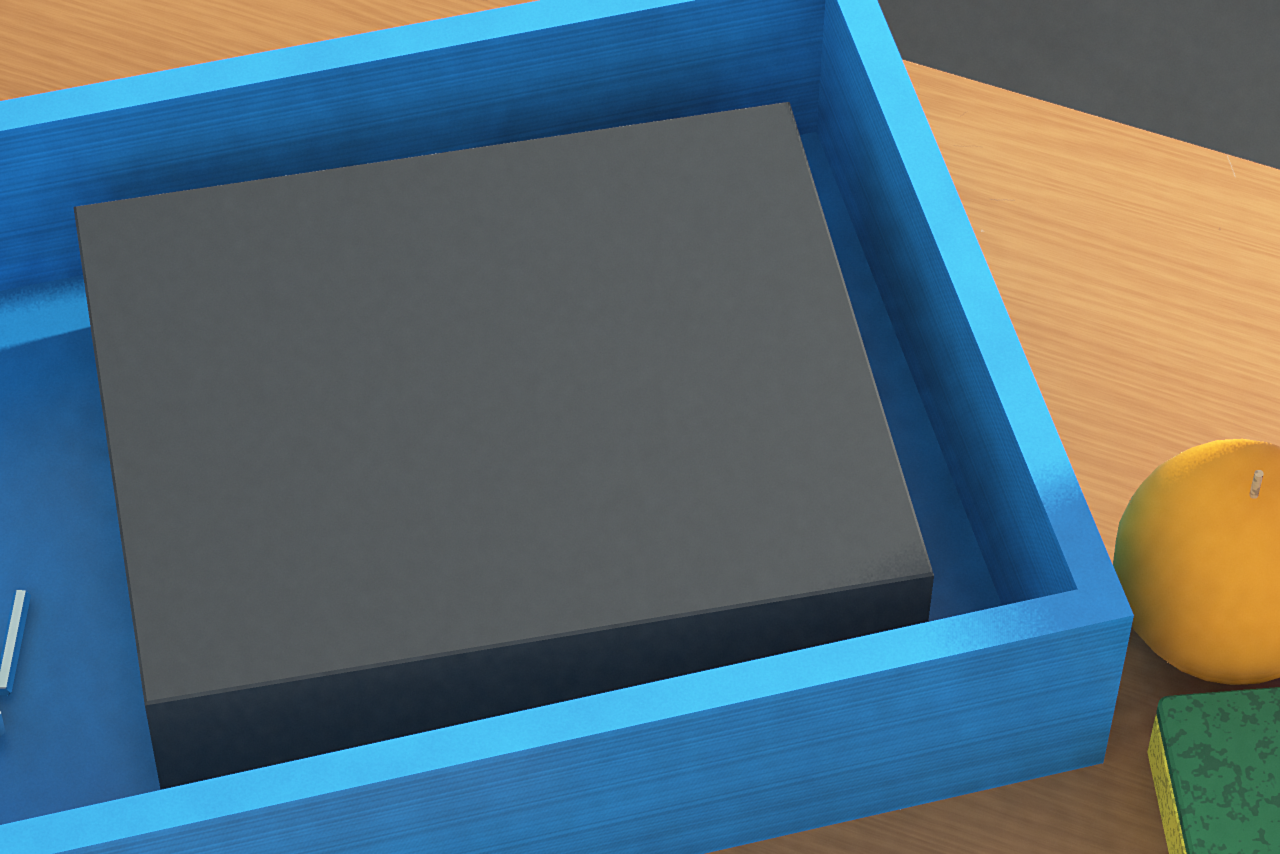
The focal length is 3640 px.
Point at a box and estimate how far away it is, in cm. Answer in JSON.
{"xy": [486, 435], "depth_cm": 103.2}
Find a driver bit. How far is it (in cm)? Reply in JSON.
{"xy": [13, 640], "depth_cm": 105.2}
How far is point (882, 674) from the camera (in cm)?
96.9
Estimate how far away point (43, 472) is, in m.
1.094
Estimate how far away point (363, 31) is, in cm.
120.7
